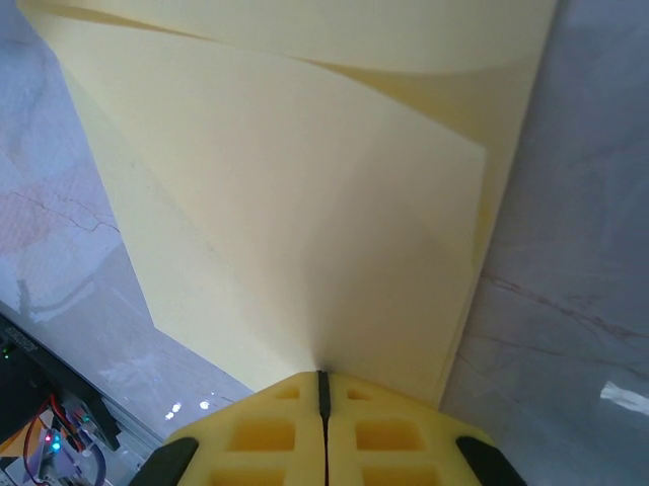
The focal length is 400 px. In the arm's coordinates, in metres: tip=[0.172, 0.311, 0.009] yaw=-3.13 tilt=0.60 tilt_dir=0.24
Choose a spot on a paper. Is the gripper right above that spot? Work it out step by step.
Paper: at (296, 208)
Where the gripper would land: (331, 387)
Gap right in the image ≈ -0.006 m
Gap up in the image ≈ 0.048 m
Image right, in the arm's axes = (cos(yaw), sin(yaw)) = (cos(-3.13), sin(-3.13)) = (-1.000, -0.012)
Image up, in the arm's axes = (-sin(yaw), cos(yaw)) = (0.012, -1.000)
Move = gap right * image right + gap up * image up = -0.006 * (-1.000, -0.012) + 0.048 * (0.012, -1.000) = (0.007, -0.048) m
Goal = tip + move = (0.172, 0.311) + (0.007, -0.048) = (0.179, 0.263) m
Distance to move = sqrt(0.007^2 + (-0.048)^2) = 0.049 m
Lined up (within 0.02 m)? 0.049 >= 0.02, so no
